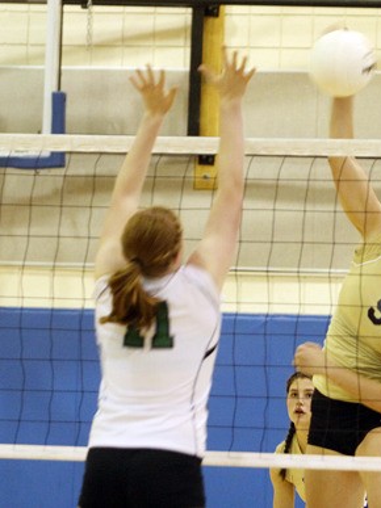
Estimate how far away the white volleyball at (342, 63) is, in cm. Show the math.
Edges: (342, 28), (342, 97)
True size ≈ 27.5 cm
Size in pixels = 97 - 28 = 69 px
Focal length ≈ 2180 px
Distance from the camera = focal length × true size / size in pixels = 2180 × 27.5 / 69 = 868.8 cm
